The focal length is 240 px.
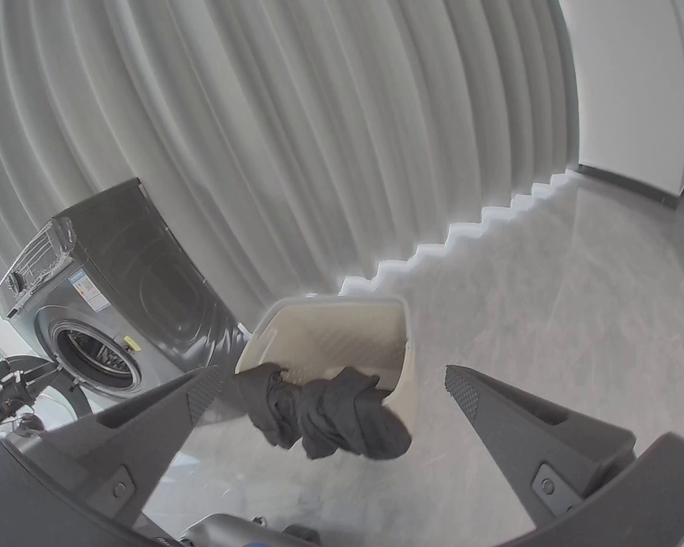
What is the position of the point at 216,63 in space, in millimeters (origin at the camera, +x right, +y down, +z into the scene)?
(-390, -643, 532)

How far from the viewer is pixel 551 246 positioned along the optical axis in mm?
879

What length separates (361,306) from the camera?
1.941 feet

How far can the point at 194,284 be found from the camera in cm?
79.6

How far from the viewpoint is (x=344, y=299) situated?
0.604 metres

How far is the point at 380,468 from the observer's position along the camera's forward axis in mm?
549

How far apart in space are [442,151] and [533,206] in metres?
0.700

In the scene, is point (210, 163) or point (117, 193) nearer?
point (117, 193)

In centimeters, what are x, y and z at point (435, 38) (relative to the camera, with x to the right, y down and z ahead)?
(37.0, -87.8, 63.6)

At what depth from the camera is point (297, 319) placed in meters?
0.691

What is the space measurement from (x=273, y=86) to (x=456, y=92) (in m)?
0.710

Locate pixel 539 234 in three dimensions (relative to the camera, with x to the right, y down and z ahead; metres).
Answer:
(0.942, -0.163, 0.963)

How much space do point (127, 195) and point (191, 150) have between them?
0.249 m

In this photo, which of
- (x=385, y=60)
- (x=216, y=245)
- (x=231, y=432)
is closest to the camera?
(x=385, y=60)

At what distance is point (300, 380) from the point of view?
714mm

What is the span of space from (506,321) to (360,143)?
0.816 metres

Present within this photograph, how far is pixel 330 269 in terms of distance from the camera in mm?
1039

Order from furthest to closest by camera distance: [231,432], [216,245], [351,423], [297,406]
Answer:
[216,245]
[231,432]
[297,406]
[351,423]

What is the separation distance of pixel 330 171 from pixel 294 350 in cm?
59.9

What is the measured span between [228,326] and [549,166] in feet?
6.169

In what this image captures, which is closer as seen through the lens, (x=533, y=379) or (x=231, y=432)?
(x=533, y=379)

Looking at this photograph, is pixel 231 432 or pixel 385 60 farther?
pixel 231 432

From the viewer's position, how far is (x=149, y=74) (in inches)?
18.37
